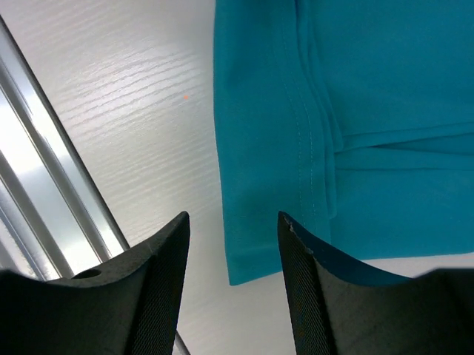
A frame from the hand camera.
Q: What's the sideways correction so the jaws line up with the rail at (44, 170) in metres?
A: Looks like 0.127 m to the left.
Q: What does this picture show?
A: Two black gripper fingers are at the bottom of a view of folded teal cloth lying on a light surface, with a metallic strip at the left.
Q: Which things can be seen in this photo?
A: A teal piece of fabric, a pale surface, a metallic strip and two black gripper fingers.
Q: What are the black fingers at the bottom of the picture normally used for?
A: Gripping and picking up objects
